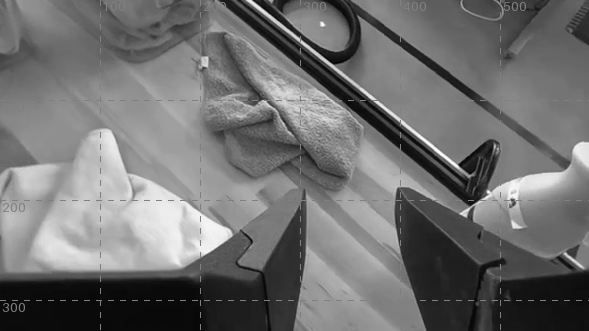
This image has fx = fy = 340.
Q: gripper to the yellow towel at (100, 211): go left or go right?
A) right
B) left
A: B
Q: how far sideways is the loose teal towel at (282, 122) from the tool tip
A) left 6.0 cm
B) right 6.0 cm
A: A
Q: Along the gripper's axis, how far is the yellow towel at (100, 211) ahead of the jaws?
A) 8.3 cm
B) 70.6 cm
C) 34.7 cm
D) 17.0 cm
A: D
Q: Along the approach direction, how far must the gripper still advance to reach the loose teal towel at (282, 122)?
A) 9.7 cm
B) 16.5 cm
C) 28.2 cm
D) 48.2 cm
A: C
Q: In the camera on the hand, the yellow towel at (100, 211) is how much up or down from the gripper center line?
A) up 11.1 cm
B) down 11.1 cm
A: B
